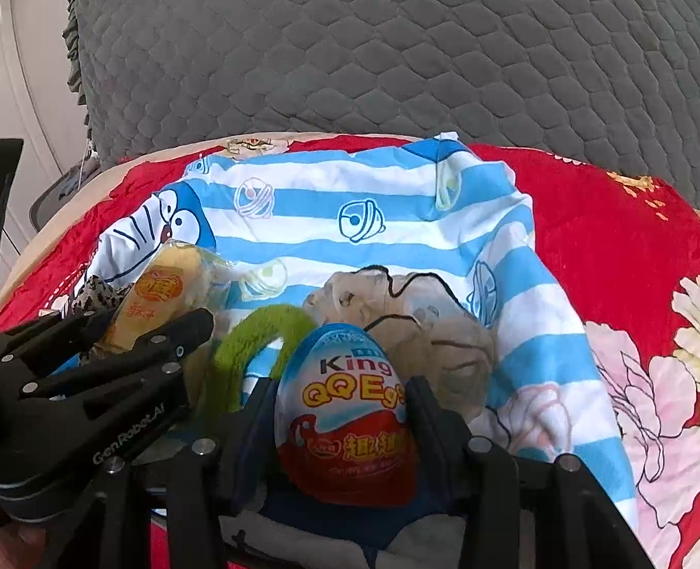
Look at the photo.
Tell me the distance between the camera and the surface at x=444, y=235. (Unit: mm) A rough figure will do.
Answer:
Approx. 209 millimeters
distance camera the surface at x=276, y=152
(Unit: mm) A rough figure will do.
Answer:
Approx. 362 millimeters
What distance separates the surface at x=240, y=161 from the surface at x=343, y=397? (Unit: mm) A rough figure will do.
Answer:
Approx. 233 millimeters
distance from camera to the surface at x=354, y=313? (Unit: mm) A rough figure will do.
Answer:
Approx. 133 millimeters
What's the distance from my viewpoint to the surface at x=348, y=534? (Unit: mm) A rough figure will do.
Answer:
Approx. 99 millimeters
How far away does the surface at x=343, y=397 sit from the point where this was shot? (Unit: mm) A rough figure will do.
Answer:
Approx. 94 millimeters
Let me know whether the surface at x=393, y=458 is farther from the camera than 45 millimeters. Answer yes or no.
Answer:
Yes
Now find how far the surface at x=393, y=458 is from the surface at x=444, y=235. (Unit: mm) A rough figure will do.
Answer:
Approx. 158 millimeters
